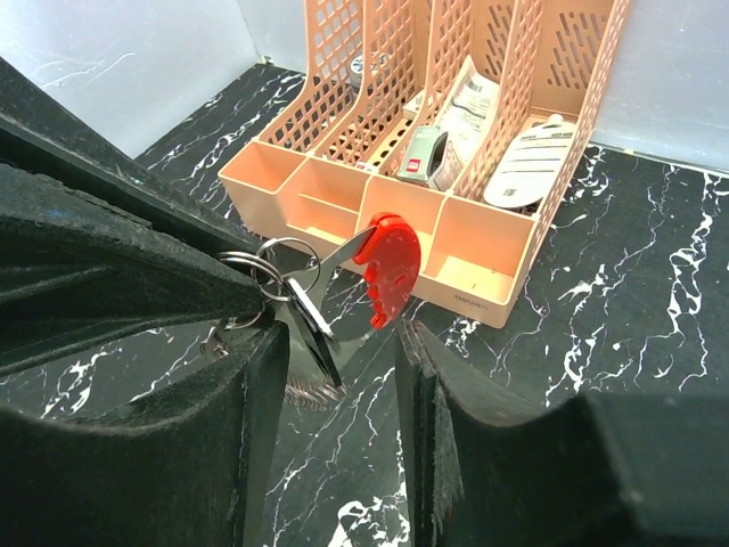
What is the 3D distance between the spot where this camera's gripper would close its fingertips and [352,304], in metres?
0.312

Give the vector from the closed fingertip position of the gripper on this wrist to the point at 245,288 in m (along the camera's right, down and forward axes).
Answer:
(-0.022, -0.014, -0.038)

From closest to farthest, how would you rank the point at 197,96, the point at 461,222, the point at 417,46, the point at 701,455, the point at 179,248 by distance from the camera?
the point at 701,455
the point at 179,248
the point at 461,222
the point at 417,46
the point at 197,96

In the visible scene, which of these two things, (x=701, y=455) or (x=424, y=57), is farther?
(x=424, y=57)

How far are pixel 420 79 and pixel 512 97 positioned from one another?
0.190m

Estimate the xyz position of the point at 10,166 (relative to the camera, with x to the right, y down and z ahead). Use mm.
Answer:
(-63, -20, 79)

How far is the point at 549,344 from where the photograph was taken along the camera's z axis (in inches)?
15.86

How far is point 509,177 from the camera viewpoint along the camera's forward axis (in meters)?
0.484

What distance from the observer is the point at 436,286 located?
420 millimetres

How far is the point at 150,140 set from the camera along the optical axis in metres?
0.705

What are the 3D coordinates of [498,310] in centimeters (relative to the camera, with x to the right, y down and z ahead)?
(11.8, 2.9, 39.7)

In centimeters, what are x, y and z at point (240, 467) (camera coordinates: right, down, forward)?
(-2.6, 3.9, 9.3)

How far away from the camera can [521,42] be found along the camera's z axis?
44.2cm

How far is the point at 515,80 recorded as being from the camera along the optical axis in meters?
0.469

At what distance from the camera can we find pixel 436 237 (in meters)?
0.420

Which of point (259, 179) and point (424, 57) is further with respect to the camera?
point (424, 57)

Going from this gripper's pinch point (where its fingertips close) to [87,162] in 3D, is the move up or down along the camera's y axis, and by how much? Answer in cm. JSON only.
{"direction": "up", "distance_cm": 4.0}

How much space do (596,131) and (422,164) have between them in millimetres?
285

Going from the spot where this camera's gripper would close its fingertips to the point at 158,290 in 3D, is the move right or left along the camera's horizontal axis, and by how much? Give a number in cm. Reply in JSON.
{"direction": "left", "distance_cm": 4.0}

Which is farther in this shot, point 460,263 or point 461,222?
point 460,263

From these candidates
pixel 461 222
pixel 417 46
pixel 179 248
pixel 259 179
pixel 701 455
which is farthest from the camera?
pixel 417 46

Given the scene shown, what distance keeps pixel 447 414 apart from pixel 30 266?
0.285ft

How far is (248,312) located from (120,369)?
415 millimetres

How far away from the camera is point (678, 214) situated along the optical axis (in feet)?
1.526

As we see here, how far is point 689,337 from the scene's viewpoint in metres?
0.385

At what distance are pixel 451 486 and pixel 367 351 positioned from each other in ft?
1.161

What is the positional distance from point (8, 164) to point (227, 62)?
0.809 metres
